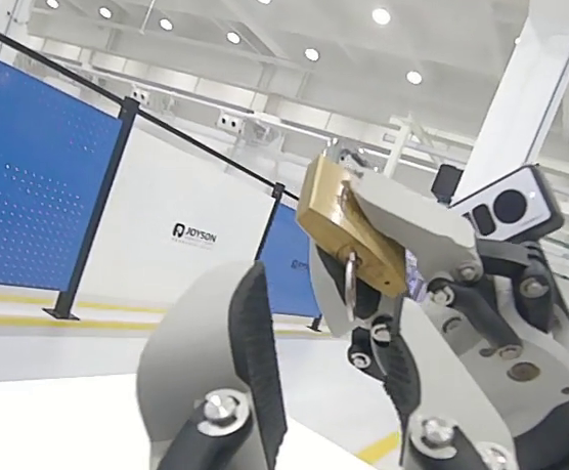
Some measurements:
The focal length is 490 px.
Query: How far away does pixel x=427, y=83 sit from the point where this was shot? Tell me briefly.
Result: Seen from the camera, pixel x=427, y=83 lies at a depth of 612.5 centimetres.
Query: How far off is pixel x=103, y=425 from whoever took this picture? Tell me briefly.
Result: Relative to the camera, pixel x=103, y=425 sits at a depth of 51.3 centimetres.
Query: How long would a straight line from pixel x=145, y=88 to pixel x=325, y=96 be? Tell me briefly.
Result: The straight-line distance between pixel x=145, y=88 and pixel x=325, y=96 is 260.2 centimetres.
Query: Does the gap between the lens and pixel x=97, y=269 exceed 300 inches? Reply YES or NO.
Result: NO
